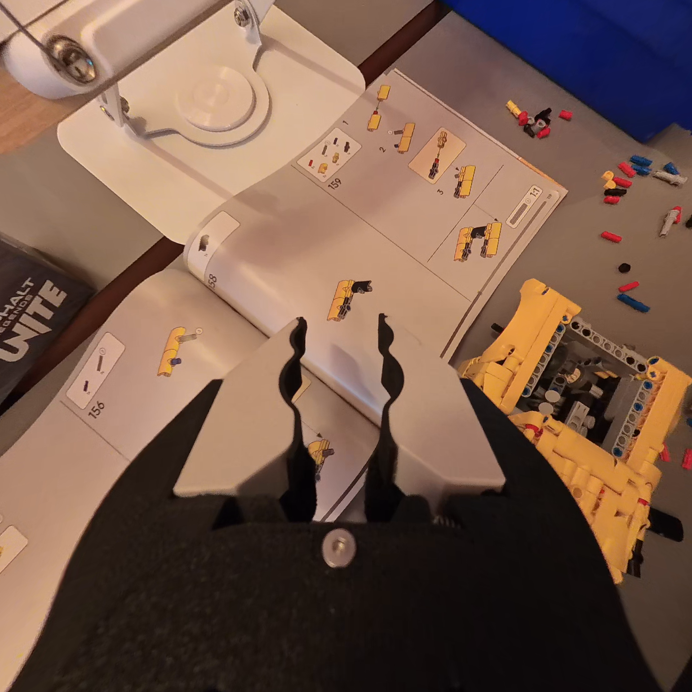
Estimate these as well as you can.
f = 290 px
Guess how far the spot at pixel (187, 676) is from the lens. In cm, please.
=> roughly 3.7 cm
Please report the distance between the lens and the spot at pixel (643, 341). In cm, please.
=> roughly 23.4 cm
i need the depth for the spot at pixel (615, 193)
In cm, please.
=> roughly 25.2 cm
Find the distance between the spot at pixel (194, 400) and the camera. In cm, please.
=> roughly 8.4 cm
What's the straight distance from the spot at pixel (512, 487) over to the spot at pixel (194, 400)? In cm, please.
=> roughly 8.4 cm
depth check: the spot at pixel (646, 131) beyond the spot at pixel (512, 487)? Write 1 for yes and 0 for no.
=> 1
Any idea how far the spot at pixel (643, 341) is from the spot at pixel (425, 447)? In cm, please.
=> roughly 27.5 cm
